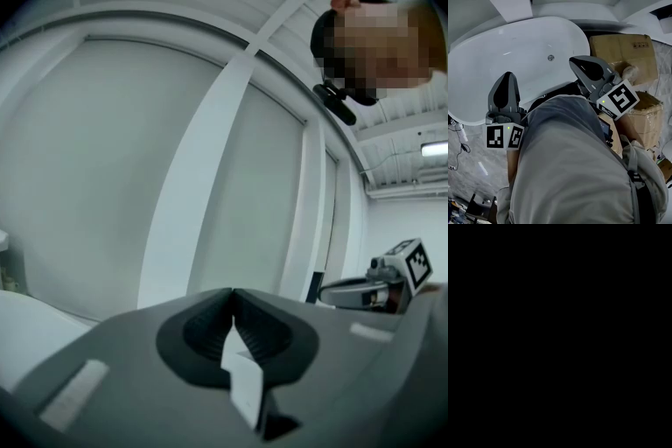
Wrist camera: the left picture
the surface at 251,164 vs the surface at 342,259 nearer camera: The surface at 251,164
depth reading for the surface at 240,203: 85.8 cm
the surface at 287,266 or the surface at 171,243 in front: The surface at 171,243
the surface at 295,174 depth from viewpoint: 109.3 cm
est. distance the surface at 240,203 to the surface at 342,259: 154.0 cm
